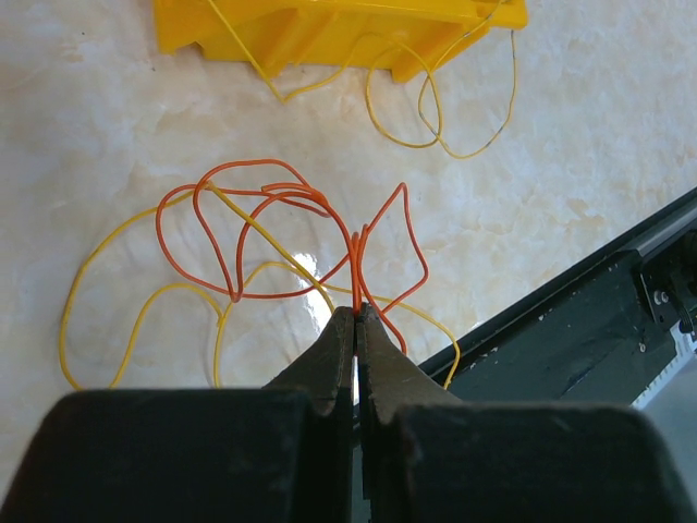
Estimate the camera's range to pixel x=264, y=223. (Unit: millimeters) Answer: It's 229 millimeters away.
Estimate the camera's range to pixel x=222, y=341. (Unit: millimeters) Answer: It's 214 millimeters away.
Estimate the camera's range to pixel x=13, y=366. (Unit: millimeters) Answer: It's 174 millimeters away.
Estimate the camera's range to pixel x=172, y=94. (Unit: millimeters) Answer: It's 211 millimeters away.
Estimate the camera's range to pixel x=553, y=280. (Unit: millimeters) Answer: It's 339 millimeters away.
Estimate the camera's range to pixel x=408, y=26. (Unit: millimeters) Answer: It's 209 millimeters away.
